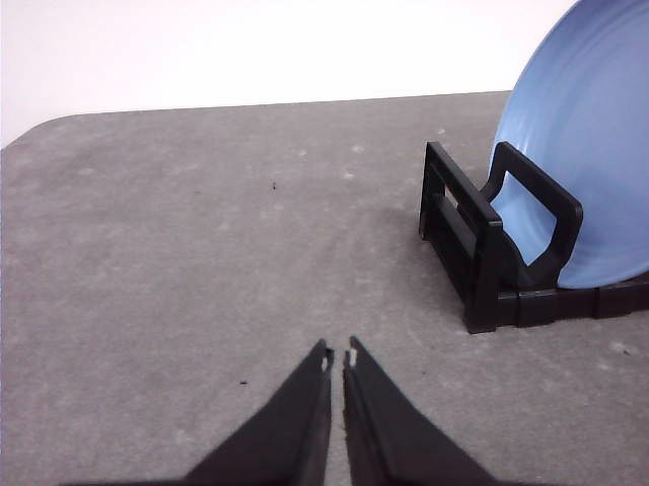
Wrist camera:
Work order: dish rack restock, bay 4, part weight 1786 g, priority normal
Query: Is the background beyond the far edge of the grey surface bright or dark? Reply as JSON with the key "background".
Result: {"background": "bright"}
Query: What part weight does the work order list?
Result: 1786 g
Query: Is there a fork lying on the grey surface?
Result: No, there isn't.
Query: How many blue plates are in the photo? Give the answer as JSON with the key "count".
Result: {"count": 1}
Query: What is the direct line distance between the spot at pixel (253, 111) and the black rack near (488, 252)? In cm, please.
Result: Close to 50.6 cm.
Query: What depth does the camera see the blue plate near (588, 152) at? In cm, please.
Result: The camera is 31.5 cm from the blue plate near (588, 152).
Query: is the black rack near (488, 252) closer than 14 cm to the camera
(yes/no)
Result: no
